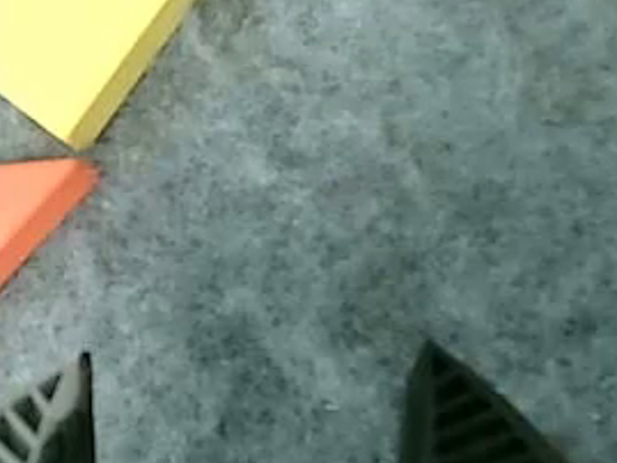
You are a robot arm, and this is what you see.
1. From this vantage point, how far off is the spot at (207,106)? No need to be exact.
Maybe 0.16 meters.
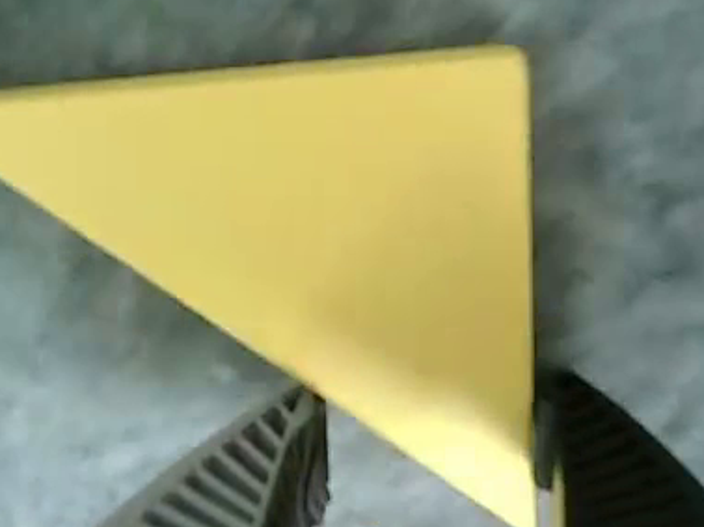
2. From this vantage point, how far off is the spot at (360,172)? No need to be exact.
Maybe 0.10 meters.
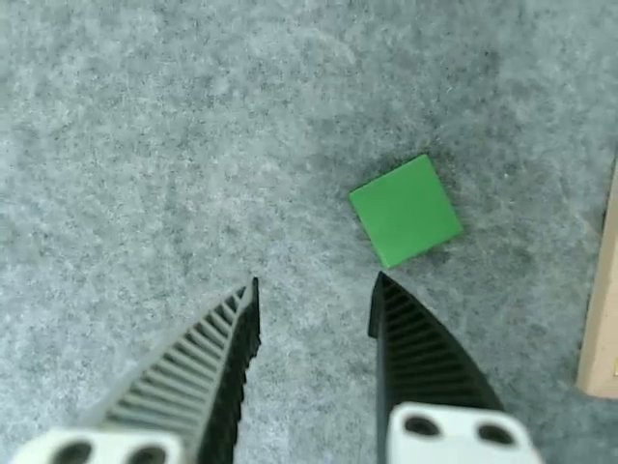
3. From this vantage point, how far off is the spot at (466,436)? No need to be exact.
Maybe 0.07 meters.
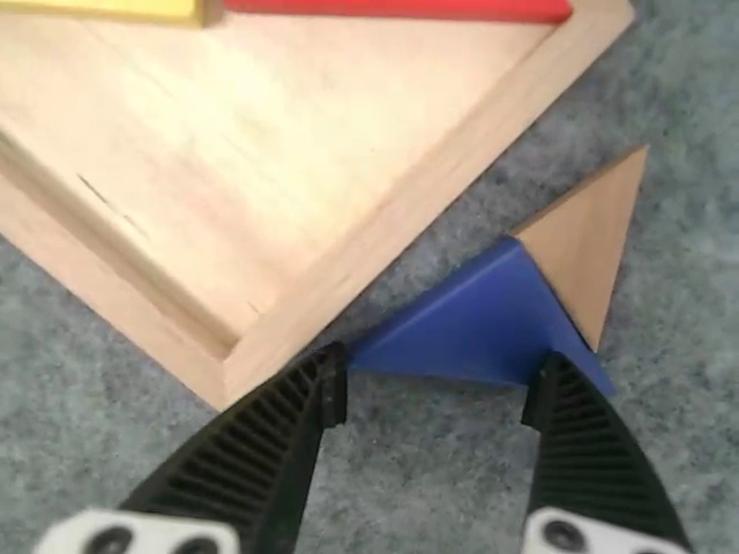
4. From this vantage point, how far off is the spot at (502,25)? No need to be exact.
Maybe 0.11 meters.
